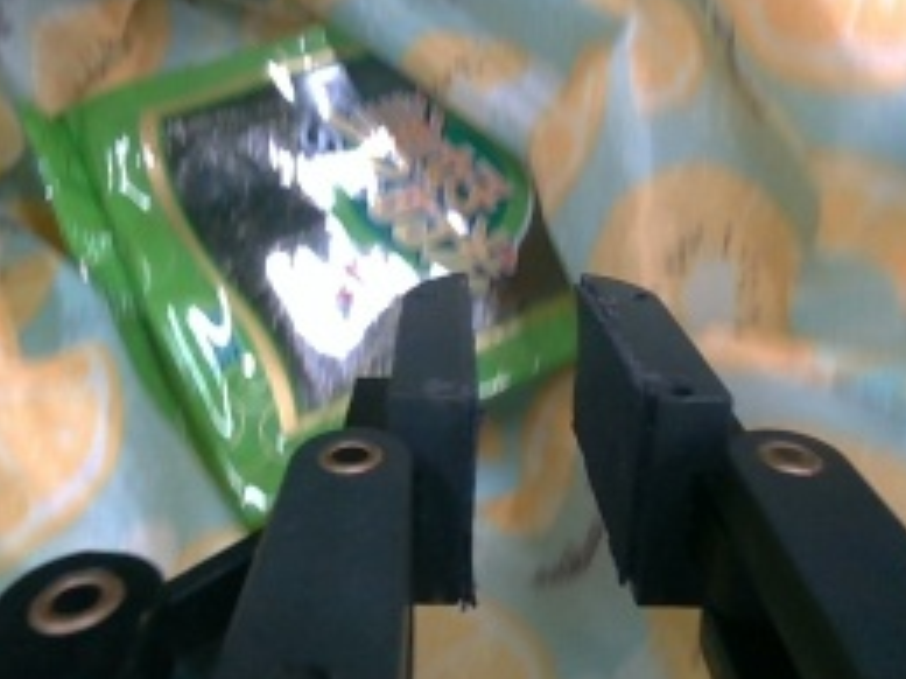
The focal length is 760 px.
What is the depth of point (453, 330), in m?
0.082
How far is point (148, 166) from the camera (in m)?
0.171
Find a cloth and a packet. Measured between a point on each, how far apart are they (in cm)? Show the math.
Cloth: pixel (799, 166), depth ≈ 16.8 cm
Packet: pixel (274, 187), depth ≈ 17.5 cm
Gap in the image plane ≈ 11.8 cm
Depth gap = 17.5 - 16.8 = 0.7 cm
Distance = √(gap in the image plane² + depth gap²) = √(11.8² + 0.7²) = 11.8 cm
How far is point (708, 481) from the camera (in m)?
0.073
